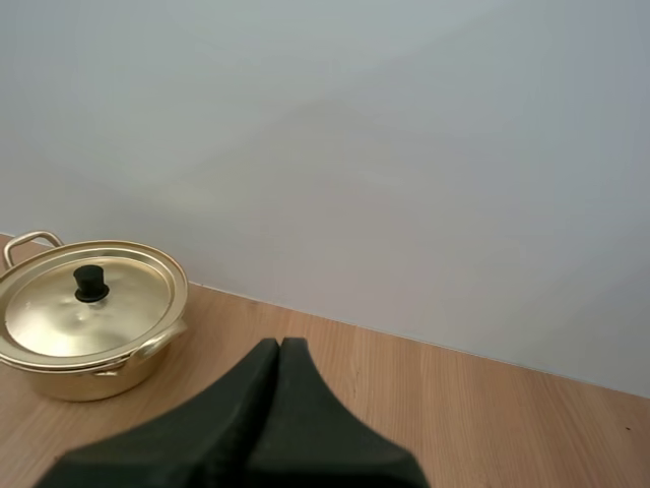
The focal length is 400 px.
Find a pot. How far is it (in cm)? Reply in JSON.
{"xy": [89, 325], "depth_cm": 33.3}
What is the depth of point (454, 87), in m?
0.33
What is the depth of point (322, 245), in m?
0.44
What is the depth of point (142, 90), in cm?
37.7
